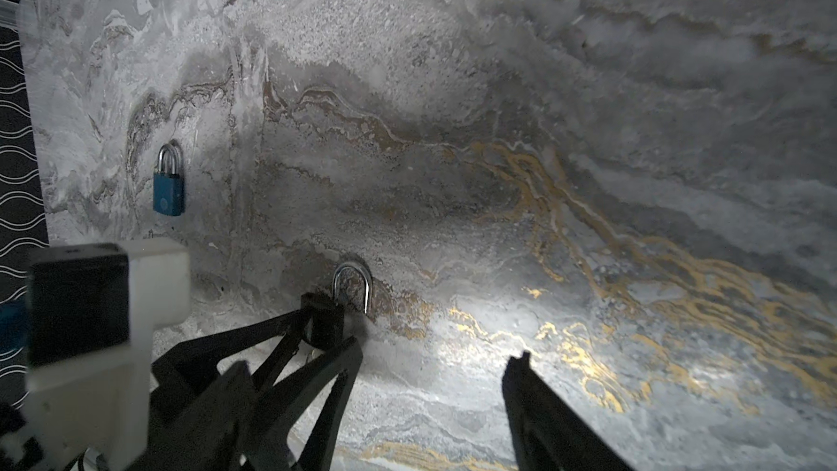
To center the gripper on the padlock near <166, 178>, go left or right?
left
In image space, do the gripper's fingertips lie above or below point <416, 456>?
above
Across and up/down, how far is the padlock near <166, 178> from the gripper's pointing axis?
19.4 centimetres to the left and 2.9 centimetres down
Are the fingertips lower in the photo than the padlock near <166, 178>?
yes
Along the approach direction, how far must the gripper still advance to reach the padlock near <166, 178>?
21.1 centimetres
